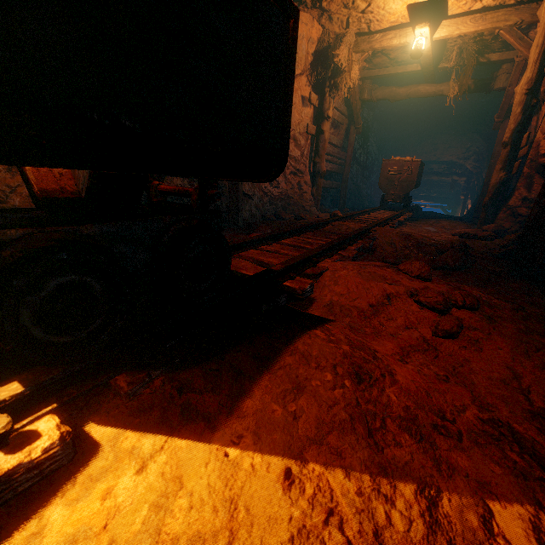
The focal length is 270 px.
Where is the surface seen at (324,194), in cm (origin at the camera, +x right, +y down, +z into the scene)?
(200, -303, 1060)

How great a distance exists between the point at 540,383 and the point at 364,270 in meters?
1.28

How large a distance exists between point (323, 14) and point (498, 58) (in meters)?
4.62

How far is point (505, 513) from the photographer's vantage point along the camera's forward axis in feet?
2.61

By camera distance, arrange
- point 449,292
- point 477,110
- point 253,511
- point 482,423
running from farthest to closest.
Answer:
point 477,110
point 449,292
point 482,423
point 253,511

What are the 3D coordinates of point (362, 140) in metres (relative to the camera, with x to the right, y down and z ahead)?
(3.91, -5.76, 11.86)

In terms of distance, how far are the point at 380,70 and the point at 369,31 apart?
5.92 ft

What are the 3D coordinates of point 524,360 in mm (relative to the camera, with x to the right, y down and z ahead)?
(1375, 480, 1484)

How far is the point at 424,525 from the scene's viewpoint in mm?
715

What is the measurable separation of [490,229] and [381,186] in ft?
10.7

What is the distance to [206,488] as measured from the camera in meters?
0.72

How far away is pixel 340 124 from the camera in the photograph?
932cm

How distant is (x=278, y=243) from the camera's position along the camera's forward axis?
10.9 ft

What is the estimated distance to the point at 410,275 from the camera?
7.87 ft

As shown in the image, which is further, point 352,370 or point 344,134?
point 344,134

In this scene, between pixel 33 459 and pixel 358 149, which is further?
pixel 358 149

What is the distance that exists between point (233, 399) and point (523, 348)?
1709 mm

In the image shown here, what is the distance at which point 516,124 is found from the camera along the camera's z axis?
533 centimetres

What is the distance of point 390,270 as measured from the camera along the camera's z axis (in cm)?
248

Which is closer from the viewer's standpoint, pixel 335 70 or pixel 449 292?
pixel 449 292

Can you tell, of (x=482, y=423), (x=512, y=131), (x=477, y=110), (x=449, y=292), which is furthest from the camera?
(x=477, y=110)

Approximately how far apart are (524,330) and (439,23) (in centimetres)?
733

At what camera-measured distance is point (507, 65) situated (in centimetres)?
704
